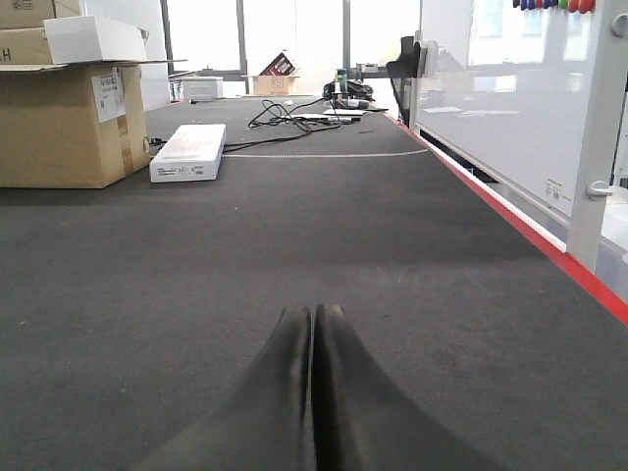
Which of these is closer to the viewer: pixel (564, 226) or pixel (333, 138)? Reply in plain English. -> Pixel (564, 226) is closer to the camera.
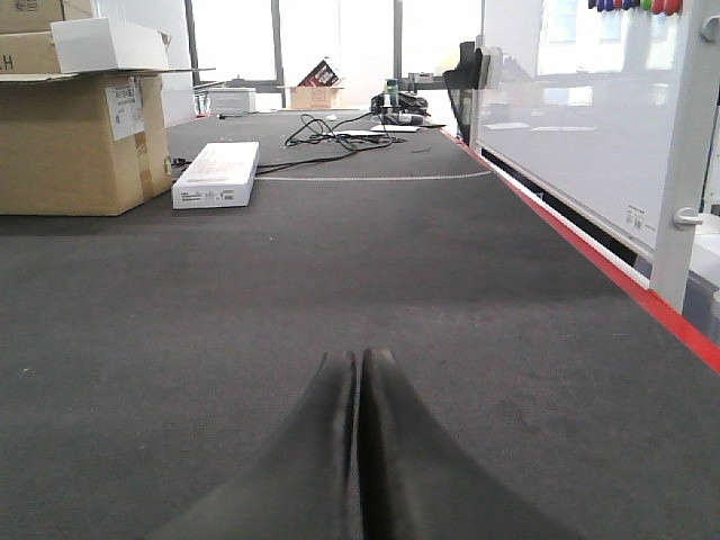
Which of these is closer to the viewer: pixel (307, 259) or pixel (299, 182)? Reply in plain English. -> Pixel (307, 259) is closer to the camera.
